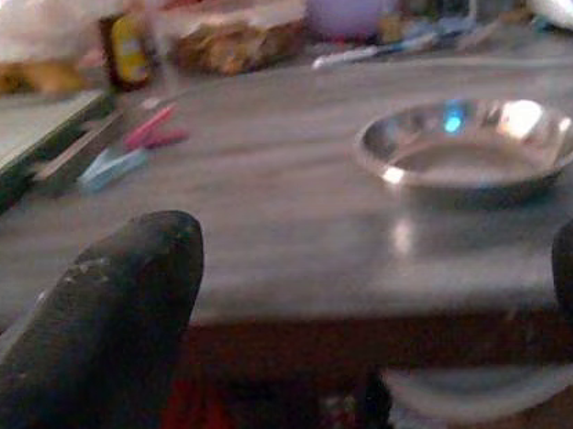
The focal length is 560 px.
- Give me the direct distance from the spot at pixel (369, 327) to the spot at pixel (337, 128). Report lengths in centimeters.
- About 21.2 centimeters, straight-line.
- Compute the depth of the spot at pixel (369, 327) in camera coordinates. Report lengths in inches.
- 10.6 inches or so.
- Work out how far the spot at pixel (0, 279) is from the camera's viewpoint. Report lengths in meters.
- I'd estimate 0.331 meters.
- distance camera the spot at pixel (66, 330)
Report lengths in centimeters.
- Somewhere near 6.6 centimeters.
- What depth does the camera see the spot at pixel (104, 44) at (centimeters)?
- Depth: 63.8 centimeters.
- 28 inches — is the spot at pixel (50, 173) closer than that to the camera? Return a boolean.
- true
